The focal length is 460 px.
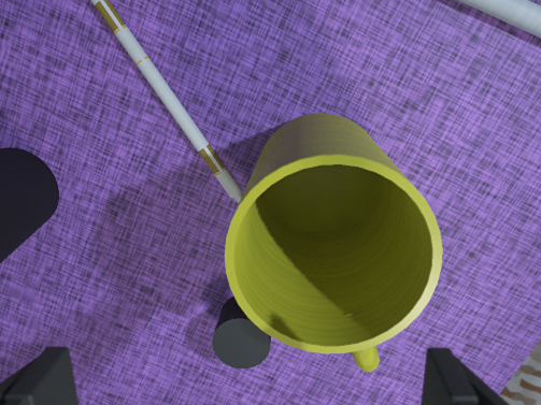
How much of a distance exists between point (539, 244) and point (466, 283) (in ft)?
0.153

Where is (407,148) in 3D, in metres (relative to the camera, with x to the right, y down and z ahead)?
(0.075, -0.030, 0.251)

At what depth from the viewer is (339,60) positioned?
240 millimetres

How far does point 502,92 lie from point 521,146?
0.032m

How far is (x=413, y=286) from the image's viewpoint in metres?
0.160

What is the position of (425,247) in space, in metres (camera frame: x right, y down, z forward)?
(0.053, 0.015, 0.156)

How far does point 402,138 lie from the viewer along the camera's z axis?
0.249m

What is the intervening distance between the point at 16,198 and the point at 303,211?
0.146 metres

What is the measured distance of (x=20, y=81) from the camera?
25.4 cm

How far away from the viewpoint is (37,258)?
0.286 metres

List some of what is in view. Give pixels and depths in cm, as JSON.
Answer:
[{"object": "cylinder", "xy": [239, 338], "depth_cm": 26.0}, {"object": "pen", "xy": [155, 80], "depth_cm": 24.2}, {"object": "mug", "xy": [331, 242], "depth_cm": 24.9}, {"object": "marker", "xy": [504, 5], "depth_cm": 21.6}]

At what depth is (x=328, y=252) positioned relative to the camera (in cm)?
23.6

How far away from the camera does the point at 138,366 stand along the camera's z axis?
30.5 cm

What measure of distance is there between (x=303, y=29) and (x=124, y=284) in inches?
7.23

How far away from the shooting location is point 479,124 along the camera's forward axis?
244mm
